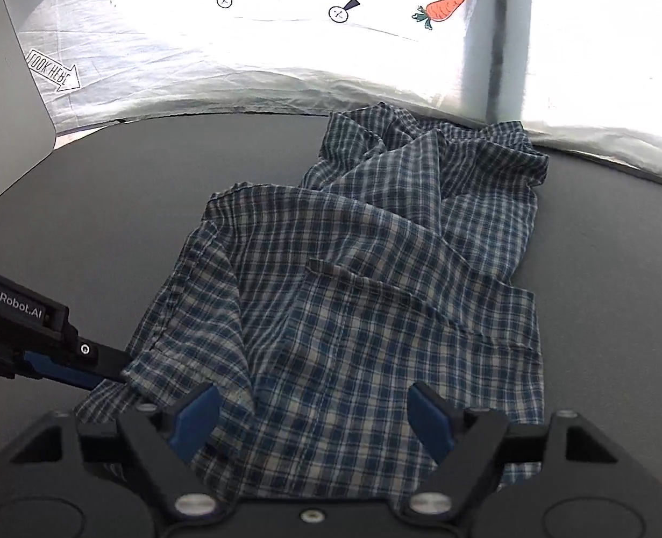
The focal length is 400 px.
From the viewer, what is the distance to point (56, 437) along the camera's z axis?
0.066 metres

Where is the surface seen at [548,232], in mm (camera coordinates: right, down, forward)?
(203, -37, 336)

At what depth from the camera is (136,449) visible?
66 mm

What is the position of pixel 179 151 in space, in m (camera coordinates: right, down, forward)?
(-0.207, -0.164, 0.511)

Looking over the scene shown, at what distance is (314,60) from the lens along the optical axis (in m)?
0.536

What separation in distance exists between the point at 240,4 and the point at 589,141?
530 mm

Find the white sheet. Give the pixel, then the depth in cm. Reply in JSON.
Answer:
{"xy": [253, 56], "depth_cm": 56.4}

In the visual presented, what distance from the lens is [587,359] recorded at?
9.25 inches

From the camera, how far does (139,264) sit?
33.9cm

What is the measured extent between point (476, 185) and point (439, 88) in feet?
0.680

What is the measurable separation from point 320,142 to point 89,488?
18.93 inches

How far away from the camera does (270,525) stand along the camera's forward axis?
0.050 m

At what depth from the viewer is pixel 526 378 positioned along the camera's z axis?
0.215 m

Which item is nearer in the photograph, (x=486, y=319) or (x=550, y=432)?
(x=550, y=432)

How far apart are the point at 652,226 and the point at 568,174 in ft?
0.398

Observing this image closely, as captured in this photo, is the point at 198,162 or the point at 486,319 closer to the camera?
the point at 486,319

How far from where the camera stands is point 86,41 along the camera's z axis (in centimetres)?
56.9

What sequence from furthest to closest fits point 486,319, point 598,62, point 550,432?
point 598,62 → point 486,319 → point 550,432
